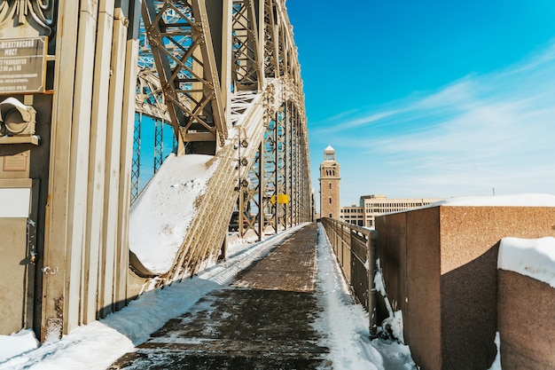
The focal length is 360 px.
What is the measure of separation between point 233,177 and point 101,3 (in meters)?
5.94

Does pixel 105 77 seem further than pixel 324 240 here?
No

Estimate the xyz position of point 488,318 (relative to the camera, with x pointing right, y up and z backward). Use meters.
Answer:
(1.43, -0.90, -2.44)

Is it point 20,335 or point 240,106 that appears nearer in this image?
point 20,335

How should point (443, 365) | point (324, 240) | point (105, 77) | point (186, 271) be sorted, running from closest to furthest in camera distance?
point (443, 365) → point (105, 77) → point (186, 271) → point (324, 240)

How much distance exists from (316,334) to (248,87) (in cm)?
1675

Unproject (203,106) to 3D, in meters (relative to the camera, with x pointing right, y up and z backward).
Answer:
(-1.88, 2.00, -9.16)

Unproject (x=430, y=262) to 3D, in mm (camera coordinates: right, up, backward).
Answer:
(1131, -570, -2674)

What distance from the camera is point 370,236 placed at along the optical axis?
4.30 m

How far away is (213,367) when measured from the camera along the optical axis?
3.32 m

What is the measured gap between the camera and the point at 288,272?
849 centimetres

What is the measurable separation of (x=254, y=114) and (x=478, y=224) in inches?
510

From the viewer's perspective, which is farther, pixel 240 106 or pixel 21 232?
pixel 240 106

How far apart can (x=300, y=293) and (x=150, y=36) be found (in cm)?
624

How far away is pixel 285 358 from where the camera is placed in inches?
140

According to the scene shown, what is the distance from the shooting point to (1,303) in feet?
12.7

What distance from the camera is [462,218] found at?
2.51 meters

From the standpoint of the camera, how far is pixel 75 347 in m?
3.50

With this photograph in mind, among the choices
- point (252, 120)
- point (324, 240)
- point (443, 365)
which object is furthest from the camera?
point (324, 240)

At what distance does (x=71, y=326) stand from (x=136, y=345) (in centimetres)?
71

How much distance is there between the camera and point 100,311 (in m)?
4.30

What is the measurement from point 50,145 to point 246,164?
6996 millimetres

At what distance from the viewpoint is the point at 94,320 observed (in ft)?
13.7
